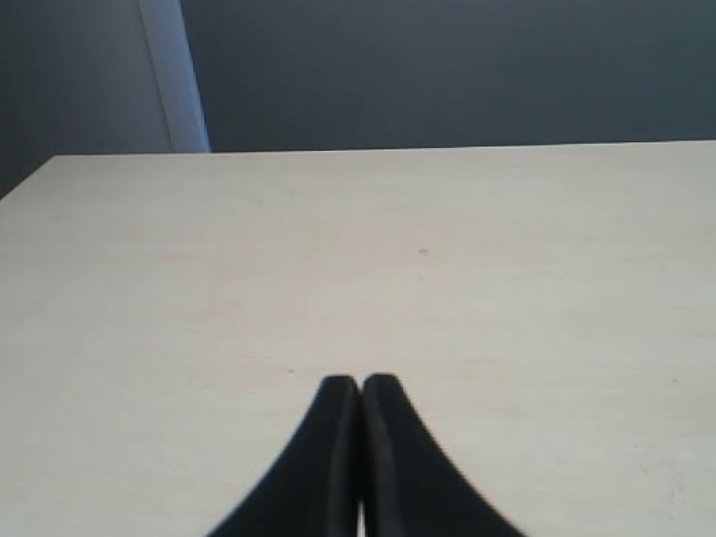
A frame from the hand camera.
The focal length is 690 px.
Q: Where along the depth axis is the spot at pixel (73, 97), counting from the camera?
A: Around 1.031 metres
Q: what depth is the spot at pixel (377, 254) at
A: Around 0.533 metres
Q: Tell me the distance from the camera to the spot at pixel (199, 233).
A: Around 0.584 metres
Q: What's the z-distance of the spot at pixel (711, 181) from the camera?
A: Around 0.593 metres
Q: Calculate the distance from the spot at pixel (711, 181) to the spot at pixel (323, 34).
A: Around 0.545 metres
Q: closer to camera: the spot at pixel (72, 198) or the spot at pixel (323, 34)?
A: The spot at pixel (72, 198)
